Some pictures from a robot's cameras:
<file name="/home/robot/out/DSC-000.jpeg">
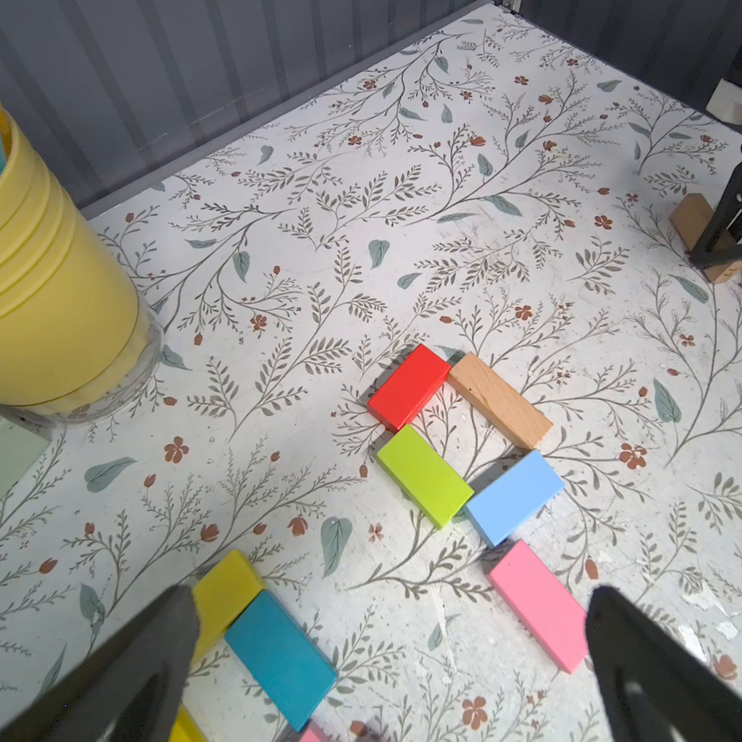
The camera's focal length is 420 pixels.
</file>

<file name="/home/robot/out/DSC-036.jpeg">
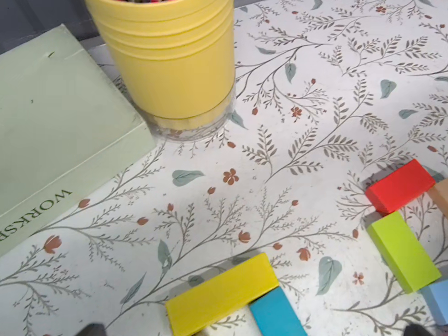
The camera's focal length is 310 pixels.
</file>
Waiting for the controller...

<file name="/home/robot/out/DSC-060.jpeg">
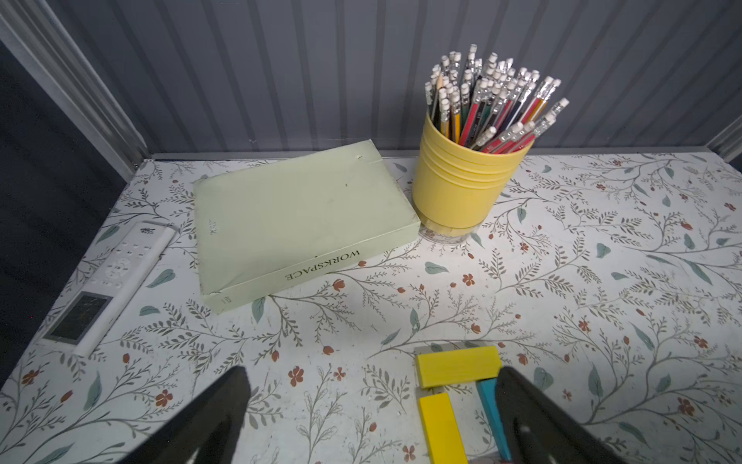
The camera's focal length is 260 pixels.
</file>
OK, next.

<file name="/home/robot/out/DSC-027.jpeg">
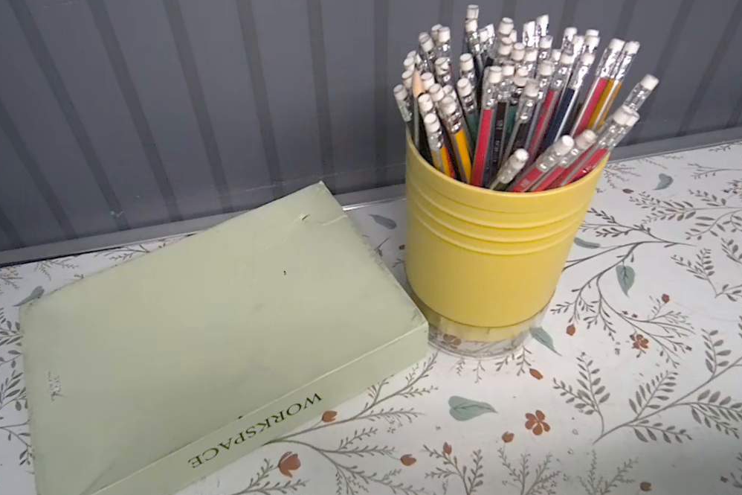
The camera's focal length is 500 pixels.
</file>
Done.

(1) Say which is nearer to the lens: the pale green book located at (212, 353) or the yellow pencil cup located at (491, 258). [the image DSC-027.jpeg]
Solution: yellow pencil cup
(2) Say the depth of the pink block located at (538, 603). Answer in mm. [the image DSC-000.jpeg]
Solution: 235
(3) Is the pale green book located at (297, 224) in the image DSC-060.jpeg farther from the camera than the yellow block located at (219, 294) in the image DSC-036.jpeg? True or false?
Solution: True.
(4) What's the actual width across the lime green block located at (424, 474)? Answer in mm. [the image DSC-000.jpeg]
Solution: 31
